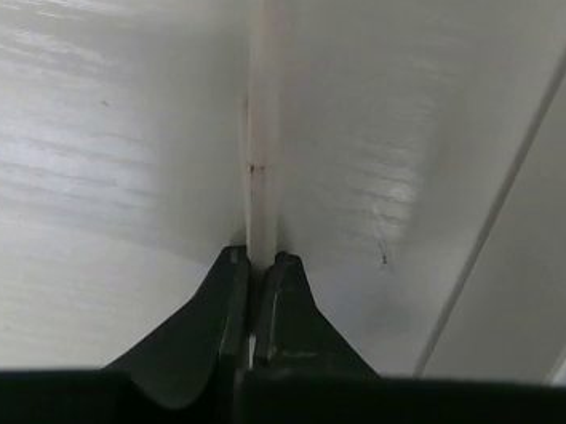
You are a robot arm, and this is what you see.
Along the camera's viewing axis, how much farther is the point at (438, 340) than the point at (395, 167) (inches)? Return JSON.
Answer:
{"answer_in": 1.1}
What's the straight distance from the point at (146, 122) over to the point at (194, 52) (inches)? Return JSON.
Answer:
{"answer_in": 0.7}
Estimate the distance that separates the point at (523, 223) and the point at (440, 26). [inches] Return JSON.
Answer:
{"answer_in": 1.8}
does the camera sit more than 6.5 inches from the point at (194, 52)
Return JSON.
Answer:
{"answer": false}
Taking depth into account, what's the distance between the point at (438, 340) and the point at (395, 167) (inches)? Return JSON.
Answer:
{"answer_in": 2.1}
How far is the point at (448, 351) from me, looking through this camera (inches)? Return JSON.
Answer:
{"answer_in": 6.3}
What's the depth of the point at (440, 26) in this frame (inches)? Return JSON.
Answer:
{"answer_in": 4.8}
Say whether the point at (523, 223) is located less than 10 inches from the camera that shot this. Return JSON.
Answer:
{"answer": true}
